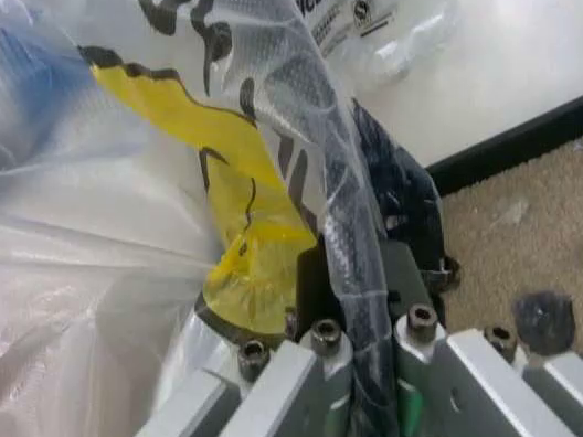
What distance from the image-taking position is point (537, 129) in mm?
472

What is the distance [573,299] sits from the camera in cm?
38.8

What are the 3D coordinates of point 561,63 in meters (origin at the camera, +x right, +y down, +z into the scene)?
(0.333, -0.144, 0.430)

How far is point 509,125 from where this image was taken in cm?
47.8

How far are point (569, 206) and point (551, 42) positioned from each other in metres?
0.15

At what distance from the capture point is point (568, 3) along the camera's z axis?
1.287 ft

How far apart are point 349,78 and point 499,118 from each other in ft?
0.73

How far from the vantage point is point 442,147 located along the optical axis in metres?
0.50

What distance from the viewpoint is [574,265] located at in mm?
405

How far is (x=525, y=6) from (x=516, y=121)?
0.12 metres

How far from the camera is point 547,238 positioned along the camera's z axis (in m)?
0.43

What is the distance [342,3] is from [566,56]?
0.29m

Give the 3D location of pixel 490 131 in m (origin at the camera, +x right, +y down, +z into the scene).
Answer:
(0.274, -0.090, 0.484)

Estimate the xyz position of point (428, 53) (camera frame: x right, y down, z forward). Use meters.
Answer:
(0.160, -0.144, 0.414)

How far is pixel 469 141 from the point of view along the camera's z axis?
1.620 feet

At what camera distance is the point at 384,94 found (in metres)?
0.46

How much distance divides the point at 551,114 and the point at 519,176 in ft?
0.23

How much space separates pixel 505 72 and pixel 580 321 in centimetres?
23.5
